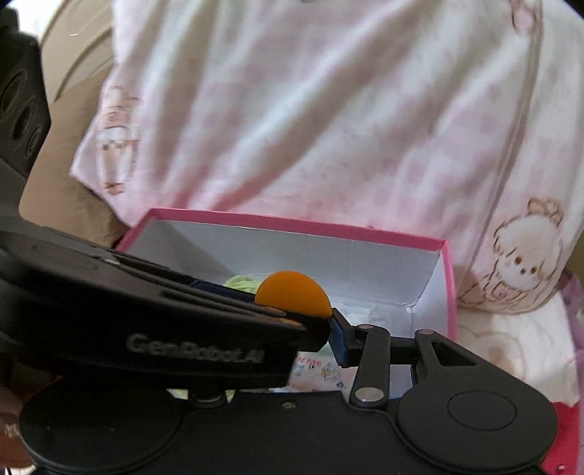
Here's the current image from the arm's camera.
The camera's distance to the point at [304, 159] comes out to 24.0 cm.
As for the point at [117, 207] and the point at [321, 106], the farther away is the point at [117, 207].
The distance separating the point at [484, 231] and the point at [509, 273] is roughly 5.3 cm.
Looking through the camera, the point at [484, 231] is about 19.4 cm away.
